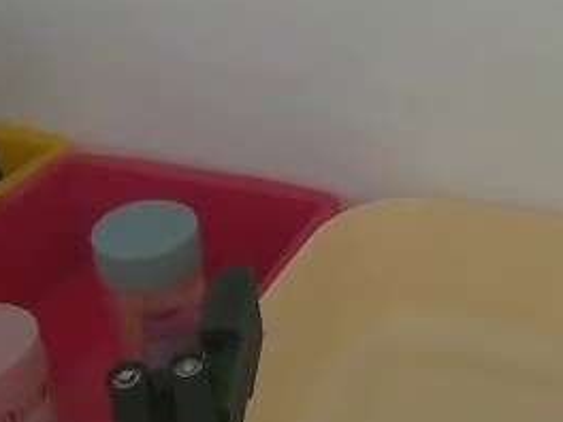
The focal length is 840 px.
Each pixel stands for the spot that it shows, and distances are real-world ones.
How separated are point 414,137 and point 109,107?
0.190 meters

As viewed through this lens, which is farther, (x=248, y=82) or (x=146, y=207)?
(x=248, y=82)

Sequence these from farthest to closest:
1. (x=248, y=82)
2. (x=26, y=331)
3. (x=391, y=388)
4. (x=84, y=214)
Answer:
(x=84, y=214) → (x=248, y=82) → (x=391, y=388) → (x=26, y=331)

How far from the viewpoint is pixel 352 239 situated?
1.386ft

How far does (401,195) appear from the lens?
44.9 cm

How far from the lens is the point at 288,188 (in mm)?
461

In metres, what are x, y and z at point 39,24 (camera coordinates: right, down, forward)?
(-0.140, -0.110, 0.506)

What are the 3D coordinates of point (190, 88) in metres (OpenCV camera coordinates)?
(-0.050, -0.070, 0.479)

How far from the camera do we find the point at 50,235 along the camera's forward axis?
49.9 cm

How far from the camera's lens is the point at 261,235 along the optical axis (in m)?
0.468

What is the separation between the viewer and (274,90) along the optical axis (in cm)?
45.4

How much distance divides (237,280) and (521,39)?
255 mm

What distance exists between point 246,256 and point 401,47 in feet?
0.489

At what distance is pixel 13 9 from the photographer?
1.674 ft

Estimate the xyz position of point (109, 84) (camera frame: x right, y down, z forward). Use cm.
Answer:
(-9.9, -7.5, 50.4)

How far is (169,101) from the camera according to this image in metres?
0.490

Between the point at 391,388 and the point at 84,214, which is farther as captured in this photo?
the point at 84,214

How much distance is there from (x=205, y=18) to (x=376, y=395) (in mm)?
215

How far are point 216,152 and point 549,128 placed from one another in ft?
0.634

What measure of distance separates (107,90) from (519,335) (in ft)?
0.898

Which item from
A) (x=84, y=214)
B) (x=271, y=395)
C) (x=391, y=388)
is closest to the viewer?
(x=271, y=395)

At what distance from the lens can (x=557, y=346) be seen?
42.2 cm

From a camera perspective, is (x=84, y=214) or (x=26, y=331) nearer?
(x=26, y=331)
